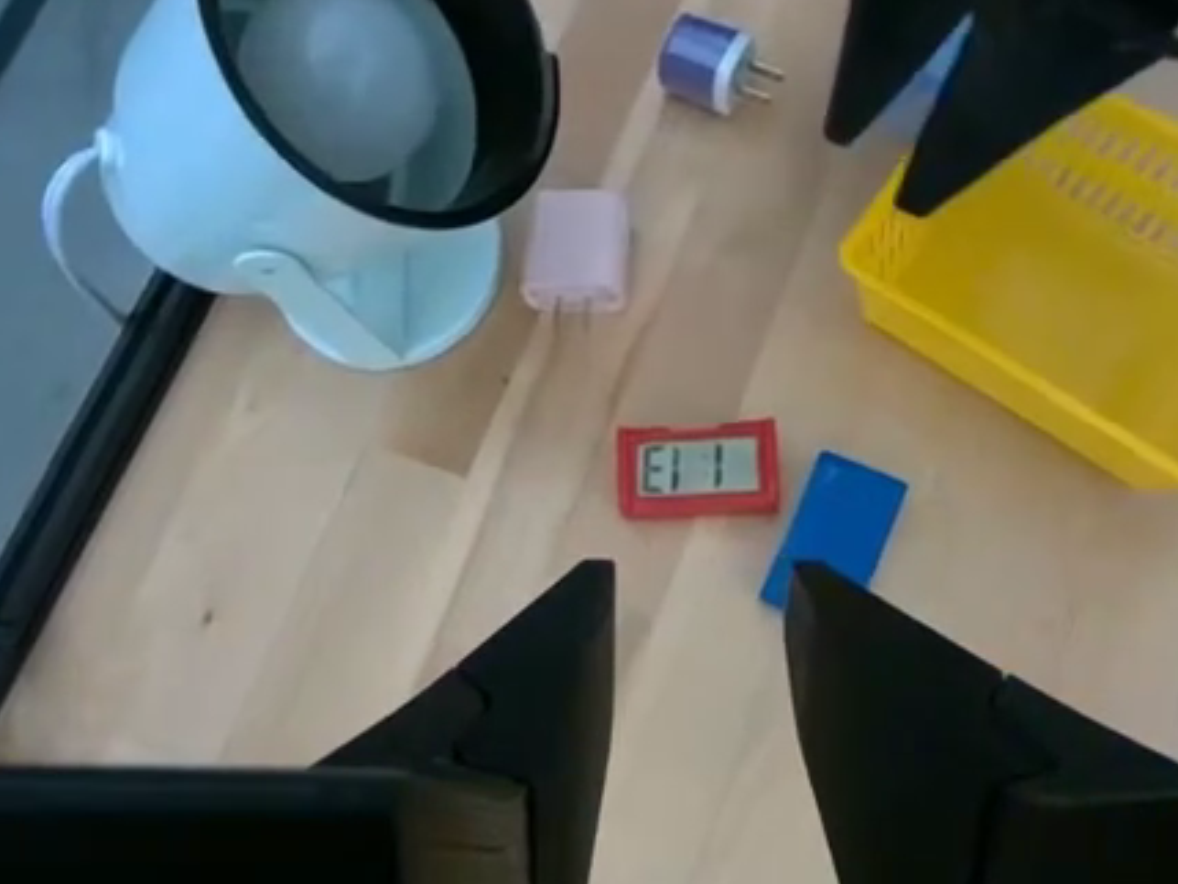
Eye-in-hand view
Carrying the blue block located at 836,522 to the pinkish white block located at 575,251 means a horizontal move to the left in the frame.
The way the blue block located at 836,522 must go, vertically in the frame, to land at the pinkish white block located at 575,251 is up.
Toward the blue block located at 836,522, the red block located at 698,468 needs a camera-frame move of 0.05 m to the right, 0.02 m down and 0.02 m back.
